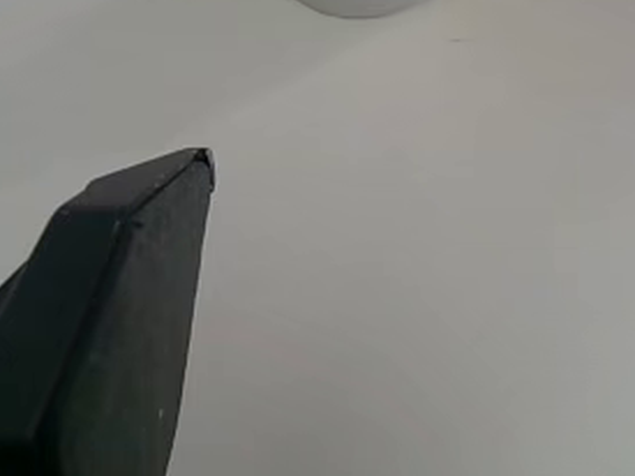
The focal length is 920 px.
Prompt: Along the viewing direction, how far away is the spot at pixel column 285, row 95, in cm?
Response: 33.0 centimetres

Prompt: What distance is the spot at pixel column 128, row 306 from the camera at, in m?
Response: 0.076 metres

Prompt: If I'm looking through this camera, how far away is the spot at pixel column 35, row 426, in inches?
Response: 2.5 inches

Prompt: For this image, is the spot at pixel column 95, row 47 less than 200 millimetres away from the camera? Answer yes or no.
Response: no

